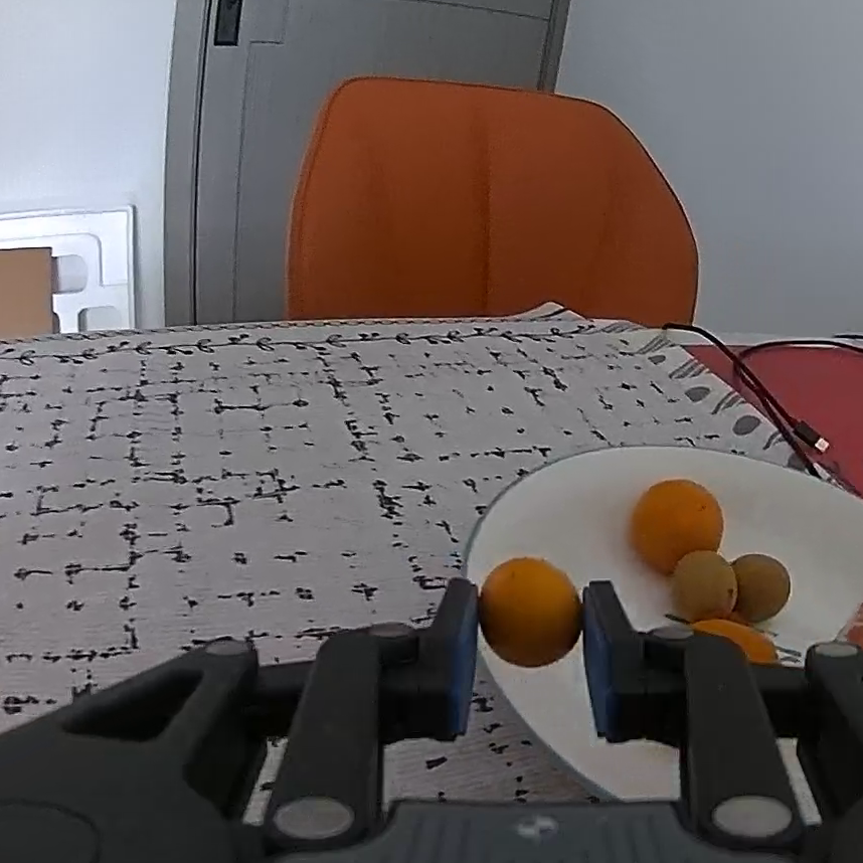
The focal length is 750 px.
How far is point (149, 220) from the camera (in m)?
1.447
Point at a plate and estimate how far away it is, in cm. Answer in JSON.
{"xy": [566, 514], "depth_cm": 29.0}
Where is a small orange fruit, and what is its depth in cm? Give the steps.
Pixel: (527, 600)
Edge pixels: (530, 557), (530, 666)
Span in the image = 666 - 557 = 109 px
Actual span ~ 2.0 cm
Distance from the camera = focal length * actual span / span in the image = 750 * 2.0 / 109 = 13.8 cm
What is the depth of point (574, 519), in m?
0.292
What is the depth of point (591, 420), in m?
0.421
